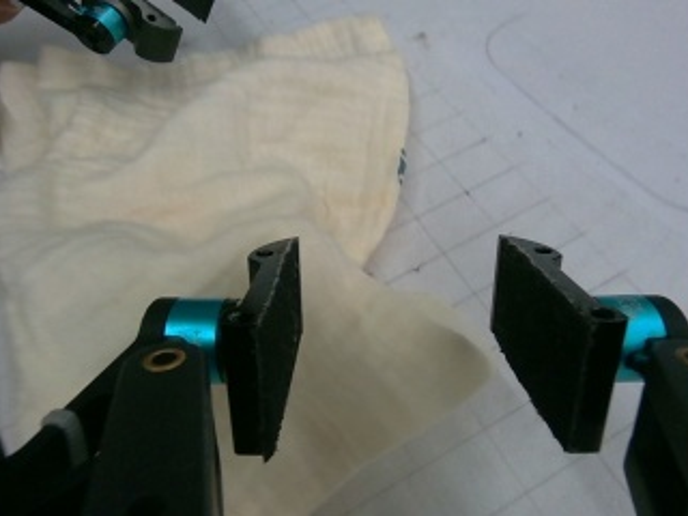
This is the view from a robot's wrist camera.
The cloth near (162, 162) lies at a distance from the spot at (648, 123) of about 0.21 m.
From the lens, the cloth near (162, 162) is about 0.20 m away.
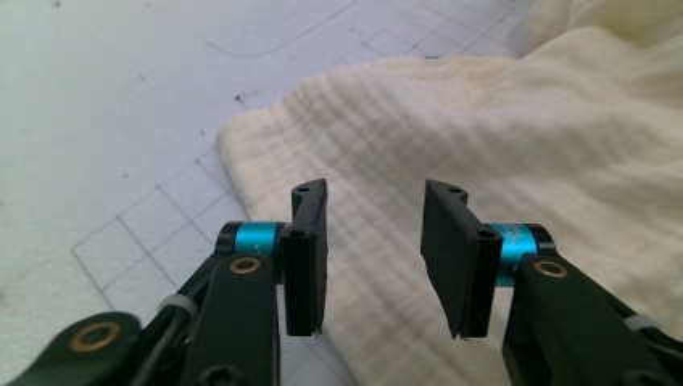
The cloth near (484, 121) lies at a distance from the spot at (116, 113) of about 0.17 m.
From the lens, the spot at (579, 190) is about 0.12 m away.
